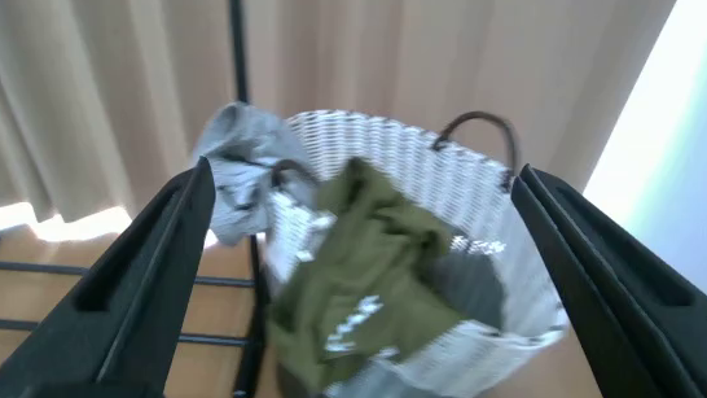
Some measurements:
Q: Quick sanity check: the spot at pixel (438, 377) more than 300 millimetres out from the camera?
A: yes
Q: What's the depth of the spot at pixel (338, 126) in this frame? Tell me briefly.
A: Around 754 millimetres.
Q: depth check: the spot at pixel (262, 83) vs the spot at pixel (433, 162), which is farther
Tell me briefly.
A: The spot at pixel (262, 83) lies farther out.
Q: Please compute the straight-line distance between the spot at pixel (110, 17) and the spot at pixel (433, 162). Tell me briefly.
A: approx 663 millimetres
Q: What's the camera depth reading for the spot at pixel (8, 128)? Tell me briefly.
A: About 892 millimetres.
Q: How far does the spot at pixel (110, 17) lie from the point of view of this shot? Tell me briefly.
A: Maybe 774 millimetres.
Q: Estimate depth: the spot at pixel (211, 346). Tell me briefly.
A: It's about 788 millimetres away.
